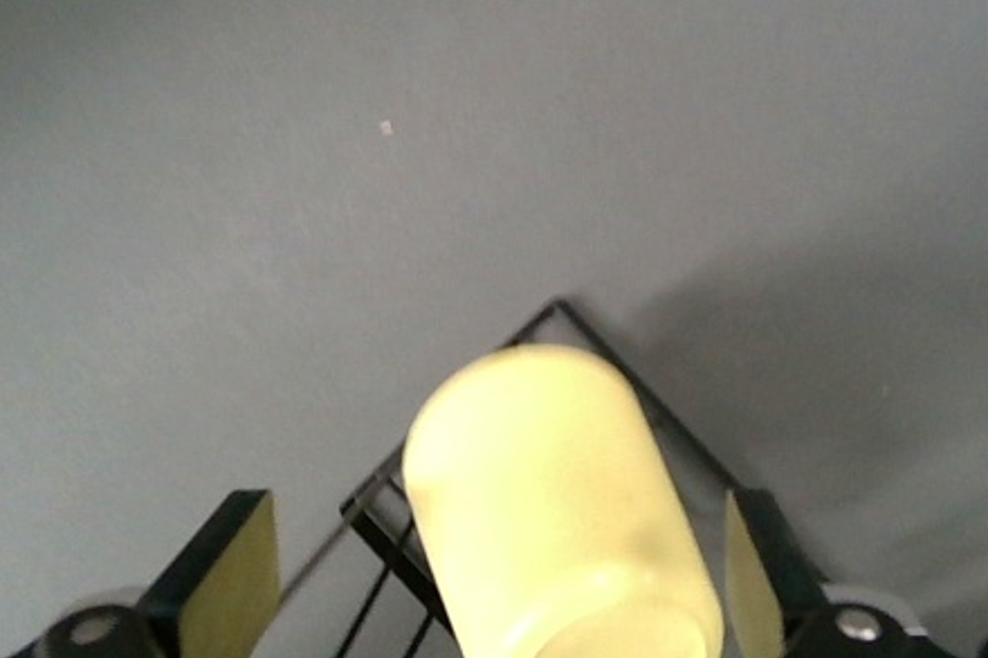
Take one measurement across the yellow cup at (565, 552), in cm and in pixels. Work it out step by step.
Actual size: about 5.6 cm
Endpoints: (441, 601), (681, 508)
Size in pixels = sqrt((681 - 441)^2 + (601 - 508)^2) = 257 px
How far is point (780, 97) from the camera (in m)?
0.310
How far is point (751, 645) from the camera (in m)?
0.133
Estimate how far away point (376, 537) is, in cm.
36.5
